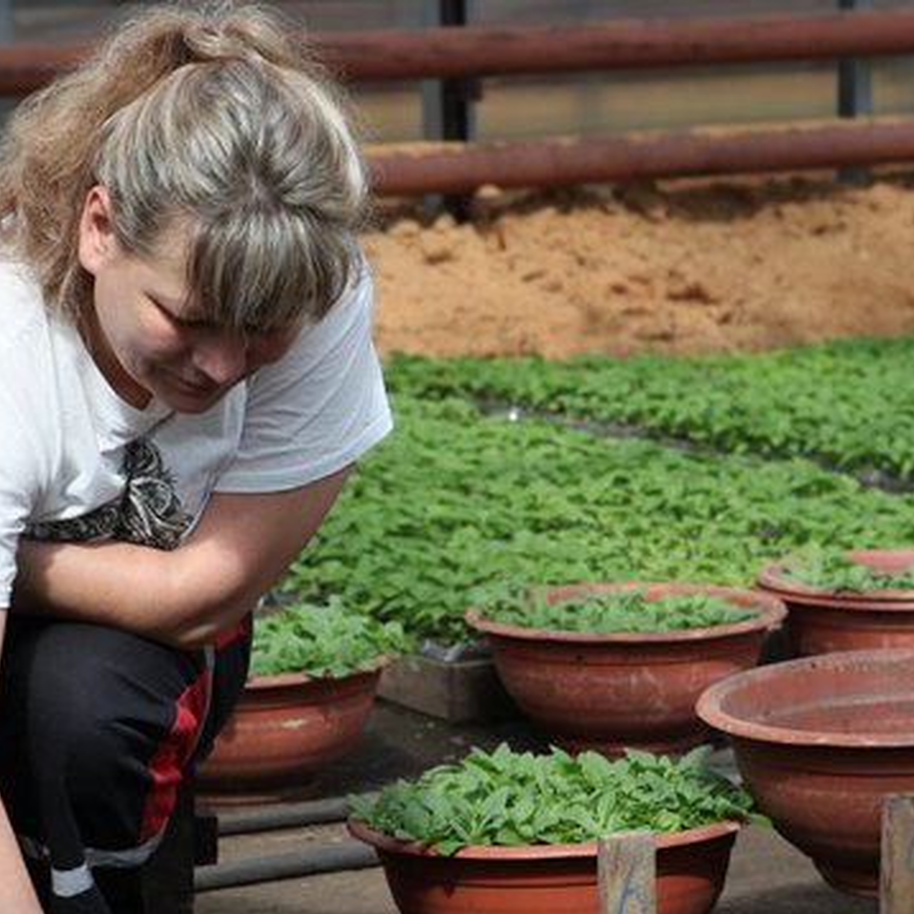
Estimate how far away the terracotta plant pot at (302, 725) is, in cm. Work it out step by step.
Endpoints: (200, 796), (385, 665)
Physical size ~ 45.1 cm
Size in pixels = sqrt((385 - 200)**2 + (796 - 665)**2) = 227 px
Focal length ~ 2730 px
Depth = focal length * physical size / size in pixels = 2730 * 45.1 / 227 = 542.4 cm
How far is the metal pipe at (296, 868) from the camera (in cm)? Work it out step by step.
Endpoints: (193, 879), (375, 853)
Physical size ~ 33.0 cm
Size in pixels = sqrt((375 - 193)**2 + (879 - 853)**2) = 184 px
Depth = focal length * physical size / size in pixels = 2730 * 33.0 / 184 = 489.6 cm
